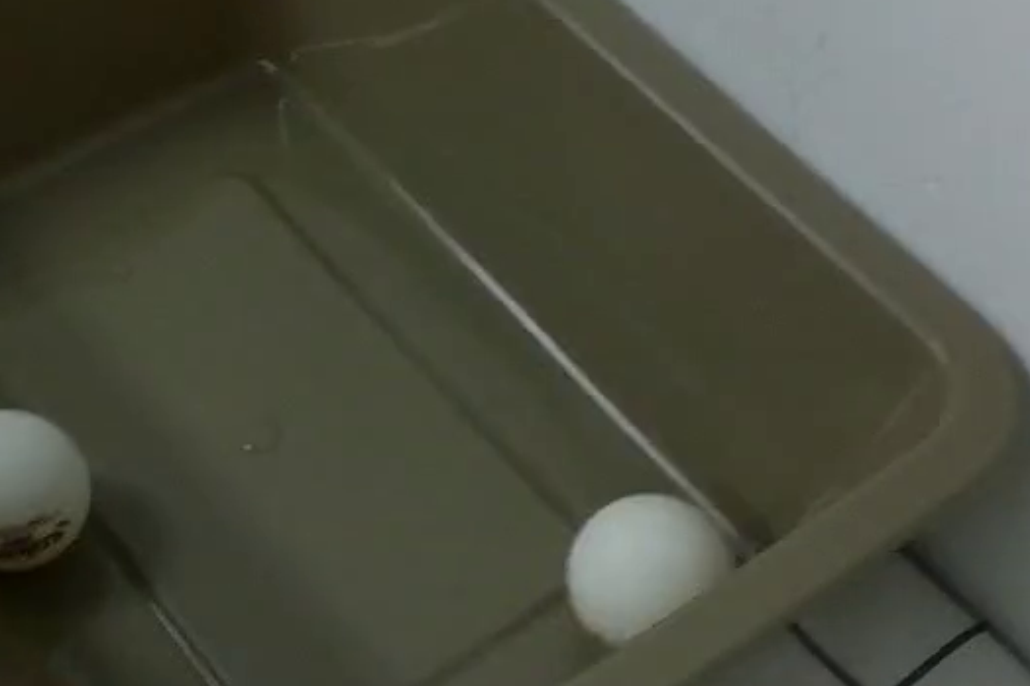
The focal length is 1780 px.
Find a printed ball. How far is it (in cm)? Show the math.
Position in the image: (6, 488)
Endpoints: (6, 409), (6, 571)
Size in pixels = 571 − 409 = 162 px
Real size ≈ 4.0 cm
Depth = focal length × real size / size in pixels = 1780 × 4.0 / 162 = 44.0 cm
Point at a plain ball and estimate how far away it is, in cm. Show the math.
Position in the image: (647, 565)
Endpoints: (570, 606), (706, 515)
Size in pixels = √((706 − 570)² + (606 − 515)²) = 164 px
Real size ≈ 3.9 cm
Depth = focal length × real size / size in pixels = 1780 × 3.9 / 164 = 42.3 cm
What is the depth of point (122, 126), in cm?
53.6
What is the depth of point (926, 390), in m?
0.37
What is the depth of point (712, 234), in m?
0.41
